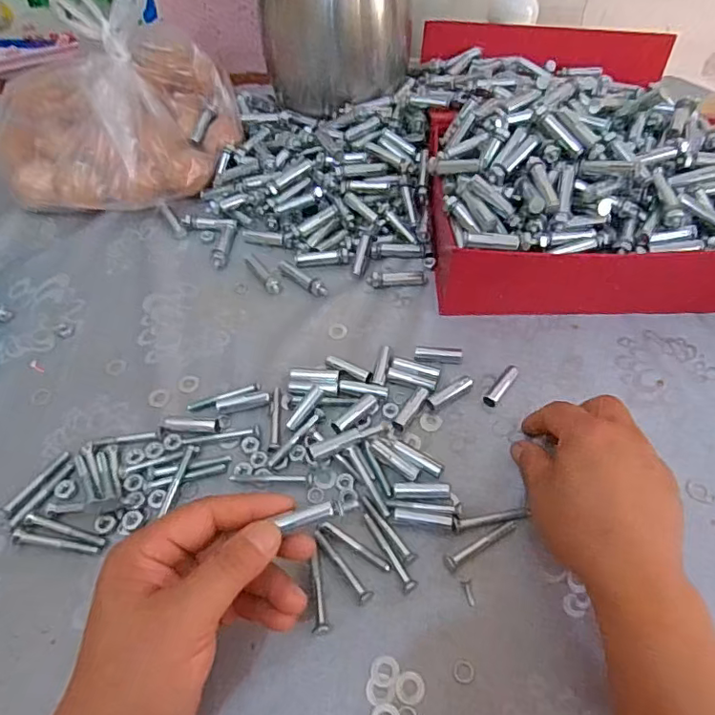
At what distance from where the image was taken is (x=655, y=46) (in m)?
0.625

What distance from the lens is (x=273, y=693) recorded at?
0.301 meters

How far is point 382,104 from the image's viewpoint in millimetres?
571

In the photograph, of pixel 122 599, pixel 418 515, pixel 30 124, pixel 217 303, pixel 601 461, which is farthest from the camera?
pixel 30 124

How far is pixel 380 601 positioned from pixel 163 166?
436 millimetres

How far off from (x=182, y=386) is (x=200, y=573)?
206 millimetres

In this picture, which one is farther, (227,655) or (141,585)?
(227,655)

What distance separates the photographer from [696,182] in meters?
0.419

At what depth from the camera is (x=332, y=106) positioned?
58.9 cm

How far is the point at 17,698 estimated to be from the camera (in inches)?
12.03

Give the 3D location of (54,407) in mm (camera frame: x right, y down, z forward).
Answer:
(-233, 39, 422)

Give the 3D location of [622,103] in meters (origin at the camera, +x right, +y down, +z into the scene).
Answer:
(0.233, -0.222, 0.460)

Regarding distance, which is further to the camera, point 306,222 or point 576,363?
point 306,222

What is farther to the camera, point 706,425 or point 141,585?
point 706,425

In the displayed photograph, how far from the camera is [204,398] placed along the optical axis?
16.45 inches

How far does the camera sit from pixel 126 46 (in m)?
0.515

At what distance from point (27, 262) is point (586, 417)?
514mm

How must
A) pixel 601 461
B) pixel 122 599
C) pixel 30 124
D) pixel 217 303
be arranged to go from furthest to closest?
pixel 30 124, pixel 217 303, pixel 601 461, pixel 122 599

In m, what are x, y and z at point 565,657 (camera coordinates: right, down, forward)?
(0.124, 0.177, 0.306)

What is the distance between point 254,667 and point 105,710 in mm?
99

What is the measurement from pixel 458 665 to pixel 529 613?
0.055 metres

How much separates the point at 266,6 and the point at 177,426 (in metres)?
0.428

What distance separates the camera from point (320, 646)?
314 mm
